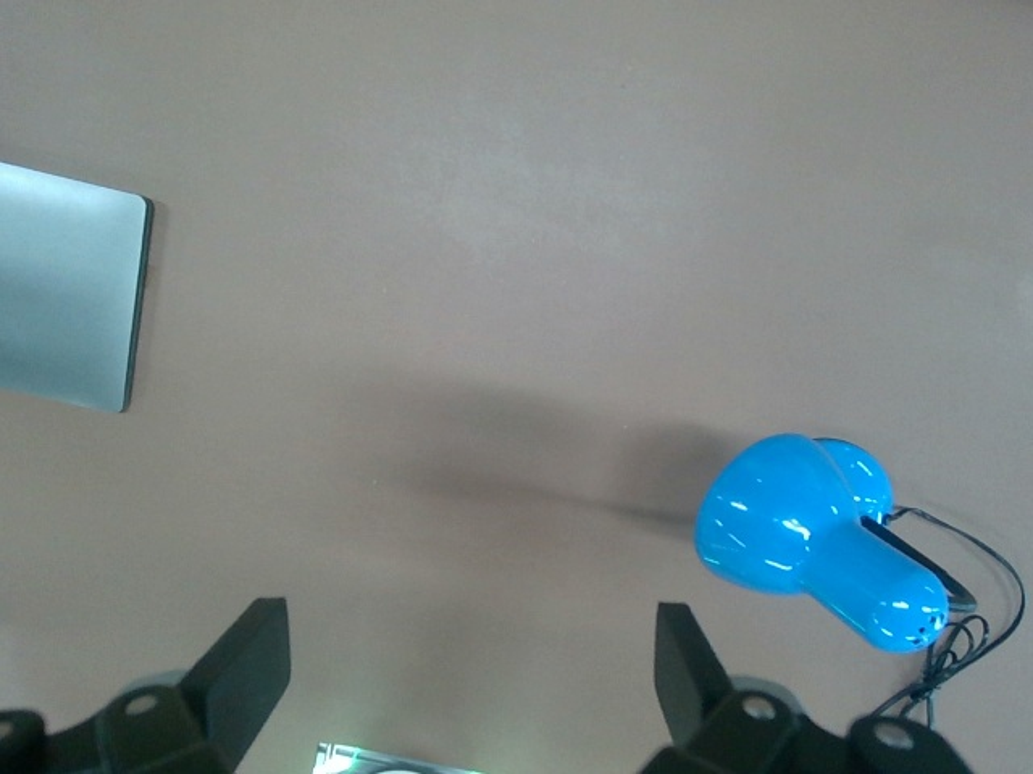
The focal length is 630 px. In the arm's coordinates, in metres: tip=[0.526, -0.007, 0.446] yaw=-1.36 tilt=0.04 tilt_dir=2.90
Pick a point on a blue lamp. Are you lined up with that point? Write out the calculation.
Blue lamp: pixel (791, 520)
Where the gripper would land: (513, 379)
Gap right in the image: about 0.175 m
Gap up in the image: about -0.057 m
Image right, in the arm's axes = (cos(yaw), sin(yaw)) = (cos(-1.36), sin(-1.36)) = (0.209, -0.978)
Image up, in the arm's axes = (-sin(yaw), cos(yaw)) = (0.978, 0.209)
Move = gap right * image right + gap up * image up = 0.175 * (0.209, -0.978) + (-0.057) * (0.978, 0.209) = (-0.019, -0.183) m
New position = tip + move = (0.526, -0.007) + (-0.019, -0.183) = (0.507, -0.190) m
Length of the move = sqrt((-0.019)^2 + (-0.183)^2) = 0.184 m
Lined up (within 0.02 m)? 0.184 >= 0.02, so no
